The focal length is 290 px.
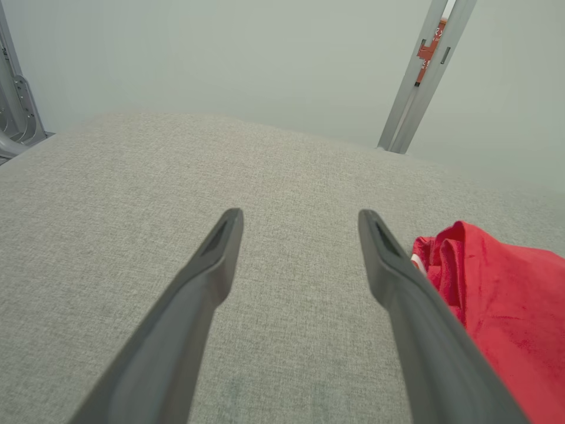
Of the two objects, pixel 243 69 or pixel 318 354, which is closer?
pixel 318 354

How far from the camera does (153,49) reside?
0.67 m

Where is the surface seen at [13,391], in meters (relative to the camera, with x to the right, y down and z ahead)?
(-0.143, 0.096, 0.149)

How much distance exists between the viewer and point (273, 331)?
7.52 inches

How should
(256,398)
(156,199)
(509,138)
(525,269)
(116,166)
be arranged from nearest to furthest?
(256,398) < (525,269) < (156,199) < (116,166) < (509,138)

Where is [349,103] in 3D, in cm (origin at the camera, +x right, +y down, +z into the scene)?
(16.4, -26.7, 69.0)

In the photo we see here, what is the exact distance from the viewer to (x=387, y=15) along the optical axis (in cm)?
56.5

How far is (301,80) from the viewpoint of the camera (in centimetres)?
67.3

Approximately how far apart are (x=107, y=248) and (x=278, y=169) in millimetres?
187

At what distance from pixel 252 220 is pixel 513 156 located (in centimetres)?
77.5

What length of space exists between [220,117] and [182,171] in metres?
0.17

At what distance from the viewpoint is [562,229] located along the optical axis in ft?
1.08

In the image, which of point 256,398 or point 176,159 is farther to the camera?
point 176,159

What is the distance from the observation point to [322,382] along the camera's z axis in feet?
0.57

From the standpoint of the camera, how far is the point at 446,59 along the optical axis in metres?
0.59

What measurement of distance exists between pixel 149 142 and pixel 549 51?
79.2 centimetres

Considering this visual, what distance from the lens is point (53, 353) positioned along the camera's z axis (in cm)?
16.5

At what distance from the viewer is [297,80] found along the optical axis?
67.4cm

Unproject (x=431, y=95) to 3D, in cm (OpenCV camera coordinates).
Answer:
(34.8, -27.2, 64.2)

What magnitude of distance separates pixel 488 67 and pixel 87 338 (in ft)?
2.63

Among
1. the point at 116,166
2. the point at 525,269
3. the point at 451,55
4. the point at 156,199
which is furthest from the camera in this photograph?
the point at 451,55

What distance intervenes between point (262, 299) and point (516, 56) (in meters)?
0.74

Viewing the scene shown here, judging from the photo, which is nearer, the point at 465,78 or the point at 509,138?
the point at 465,78
